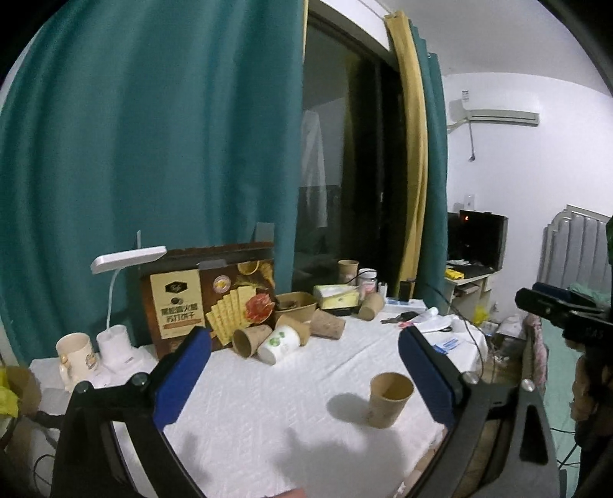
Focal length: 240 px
How broad is the plain cup at (284, 339)? Measure in mm. About 61 millimetres.
Say the depth of the brown paper cup at (390, 389). Measure in mm. About 348 millimetres.
